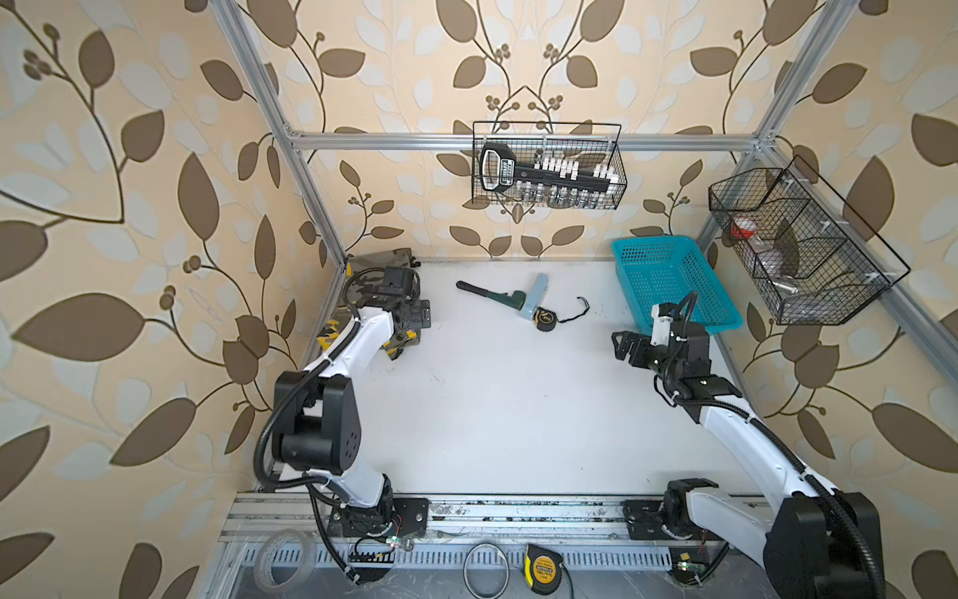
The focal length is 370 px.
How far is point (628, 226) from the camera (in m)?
1.173
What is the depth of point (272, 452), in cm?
46.7
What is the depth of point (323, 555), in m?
0.720
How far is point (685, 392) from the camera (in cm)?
61.3
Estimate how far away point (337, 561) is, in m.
0.706
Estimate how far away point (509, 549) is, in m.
0.725
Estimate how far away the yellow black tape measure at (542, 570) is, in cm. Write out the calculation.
Real size ≈ 7.4 cm
Endpoints: (521, 568), (562, 573)
Apparent size = √((562 − 521)² + (573 − 568)²) = 41 px
Depth = focal length × real size ÷ apparent size = 370 × 7.4 ÷ 41 = 66.8 cm
